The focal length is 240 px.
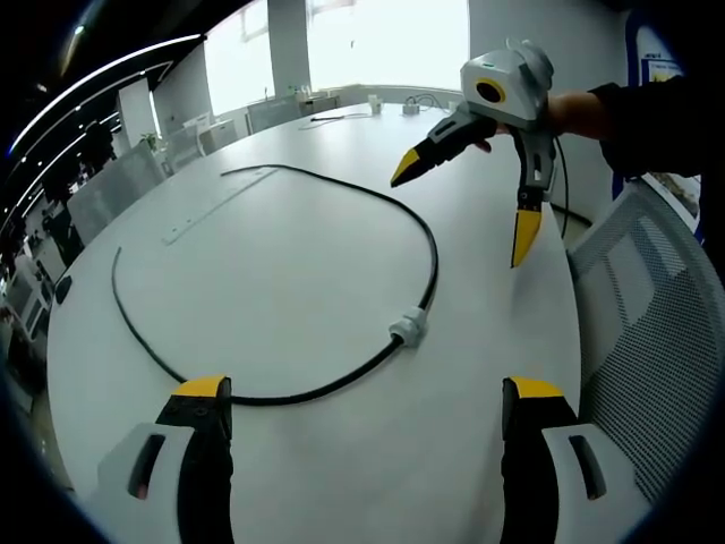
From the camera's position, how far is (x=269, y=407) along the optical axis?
0.147 m

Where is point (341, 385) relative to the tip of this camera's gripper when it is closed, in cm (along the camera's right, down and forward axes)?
(-2.2, 2.1, 4.2)

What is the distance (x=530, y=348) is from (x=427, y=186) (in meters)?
0.307

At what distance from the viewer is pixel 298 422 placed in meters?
0.141

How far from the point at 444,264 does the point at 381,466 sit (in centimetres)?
19.9

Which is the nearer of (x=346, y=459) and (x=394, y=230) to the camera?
(x=346, y=459)

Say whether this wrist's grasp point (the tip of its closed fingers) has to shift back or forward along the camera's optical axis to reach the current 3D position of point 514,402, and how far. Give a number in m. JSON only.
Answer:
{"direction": "back", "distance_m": 0.043}

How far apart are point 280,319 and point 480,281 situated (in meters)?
0.200

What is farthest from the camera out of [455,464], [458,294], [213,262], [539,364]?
[213,262]

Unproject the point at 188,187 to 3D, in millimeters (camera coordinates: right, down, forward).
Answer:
(-498, -242, 500)

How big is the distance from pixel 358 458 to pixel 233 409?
0.100 metres

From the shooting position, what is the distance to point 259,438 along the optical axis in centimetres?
12.9

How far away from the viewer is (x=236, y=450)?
0.391 feet

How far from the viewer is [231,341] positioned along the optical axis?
0.612ft

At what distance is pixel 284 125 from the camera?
1021mm

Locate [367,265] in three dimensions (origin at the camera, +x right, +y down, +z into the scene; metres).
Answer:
(0.001, -0.009, 0.249)

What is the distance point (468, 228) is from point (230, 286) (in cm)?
30.0

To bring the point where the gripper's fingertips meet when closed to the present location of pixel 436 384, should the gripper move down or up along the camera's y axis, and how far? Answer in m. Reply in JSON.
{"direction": "down", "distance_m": 0.023}

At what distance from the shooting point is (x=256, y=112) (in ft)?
5.952

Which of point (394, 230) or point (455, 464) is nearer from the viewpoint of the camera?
point (455, 464)

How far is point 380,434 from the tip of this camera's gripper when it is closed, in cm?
5.3

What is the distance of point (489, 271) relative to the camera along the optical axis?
0.237 meters

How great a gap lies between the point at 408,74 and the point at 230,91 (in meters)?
3.196

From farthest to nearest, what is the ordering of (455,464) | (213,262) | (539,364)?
1. (213,262)
2. (539,364)
3. (455,464)

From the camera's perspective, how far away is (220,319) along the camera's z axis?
0.204 meters

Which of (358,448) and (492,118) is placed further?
(492,118)

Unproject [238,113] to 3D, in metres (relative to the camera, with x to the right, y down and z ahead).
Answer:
(-2.142, -2.678, 2.908)
